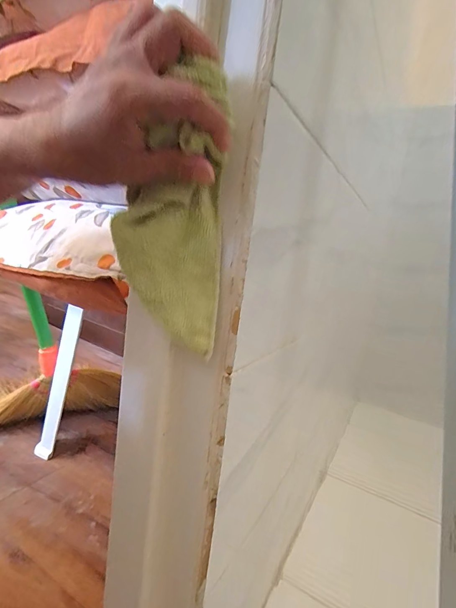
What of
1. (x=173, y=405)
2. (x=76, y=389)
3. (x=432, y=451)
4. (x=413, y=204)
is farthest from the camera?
(x=413, y=204)

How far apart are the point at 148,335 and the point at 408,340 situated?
113.8 centimetres

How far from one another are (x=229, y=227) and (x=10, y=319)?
1769mm

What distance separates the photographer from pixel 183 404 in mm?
270

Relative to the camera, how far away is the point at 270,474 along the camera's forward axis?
1.255ft

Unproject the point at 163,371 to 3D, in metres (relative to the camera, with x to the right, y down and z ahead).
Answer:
(-0.054, 0.057, 0.278)

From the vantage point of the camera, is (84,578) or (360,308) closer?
(84,578)

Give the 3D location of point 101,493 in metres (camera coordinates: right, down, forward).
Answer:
(-0.231, 0.344, 0.605)

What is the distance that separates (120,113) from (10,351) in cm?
129.4

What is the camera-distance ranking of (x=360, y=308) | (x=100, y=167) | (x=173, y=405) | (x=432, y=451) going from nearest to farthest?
(x=100, y=167) < (x=173, y=405) < (x=432, y=451) < (x=360, y=308)

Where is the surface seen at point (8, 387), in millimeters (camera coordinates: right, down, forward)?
(-615, 234, 934)

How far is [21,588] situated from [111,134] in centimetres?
56.1

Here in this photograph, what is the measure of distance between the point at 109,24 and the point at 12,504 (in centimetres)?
73.3

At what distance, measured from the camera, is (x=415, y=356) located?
115.9 cm

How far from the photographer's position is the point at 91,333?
4.666ft

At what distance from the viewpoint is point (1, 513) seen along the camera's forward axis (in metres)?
0.541

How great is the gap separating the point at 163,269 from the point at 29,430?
739 millimetres

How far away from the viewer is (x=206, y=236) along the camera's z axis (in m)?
0.240

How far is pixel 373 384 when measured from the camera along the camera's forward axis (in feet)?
4.019

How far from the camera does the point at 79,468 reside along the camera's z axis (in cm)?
66.5

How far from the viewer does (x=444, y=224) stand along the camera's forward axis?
106.6 cm

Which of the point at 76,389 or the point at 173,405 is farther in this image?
the point at 76,389

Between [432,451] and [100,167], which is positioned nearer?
[100,167]
